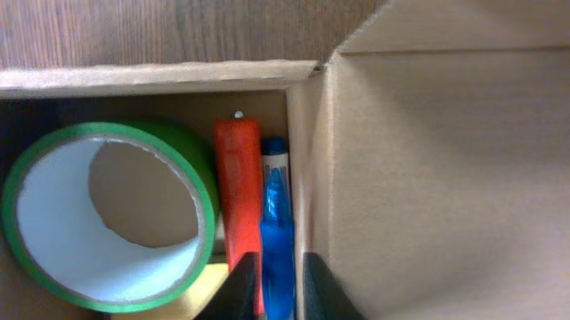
Question: If the items were listed from top to bottom as they appear in the image, would the blue cap @ x=273, y=145 come after the green tape roll @ x=113, y=276?
Answer: no

Question: When pixel columns are numbered from the left, which object has the smaller column index, the green tape roll @ x=113, y=276 or the blue cap @ x=273, y=145?
Answer: the green tape roll

Question: Without any mirroring error, which side of the gripper does the green tape roll @ x=113, y=276 show up on in the camera image, right or left?
Answer: left

